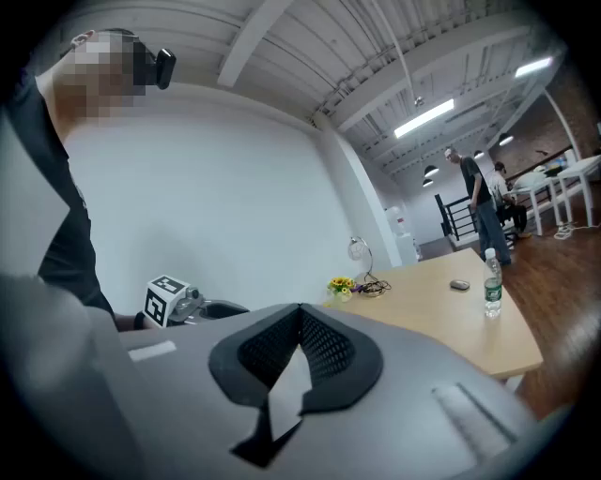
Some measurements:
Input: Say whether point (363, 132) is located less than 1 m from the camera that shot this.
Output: No.
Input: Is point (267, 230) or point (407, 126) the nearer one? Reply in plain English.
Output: When point (267, 230) and point (407, 126) are compared by distance to the camera, the closer is point (267, 230).
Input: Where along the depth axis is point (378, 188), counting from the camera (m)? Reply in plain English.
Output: In camera coordinates, point (378, 188) has a depth of 3.23 m.
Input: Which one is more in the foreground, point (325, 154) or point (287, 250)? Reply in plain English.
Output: Comparing point (325, 154) with point (287, 250), the nearer to the camera is point (287, 250).
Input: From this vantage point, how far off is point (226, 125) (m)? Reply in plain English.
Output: Point (226, 125) has a depth from the camera of 0.88 m.
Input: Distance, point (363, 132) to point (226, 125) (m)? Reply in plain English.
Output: A straight line from point (363, 132) to point (226, 125) would be 2.70 m long.
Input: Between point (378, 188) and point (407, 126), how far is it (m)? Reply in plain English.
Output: The actual distance between point (407, 126) and point (378, 188) is close to 1.82 m.
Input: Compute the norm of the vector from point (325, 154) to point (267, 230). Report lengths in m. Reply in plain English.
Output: Point (325, 154) and point (267, 230) are 1.42 m apart.
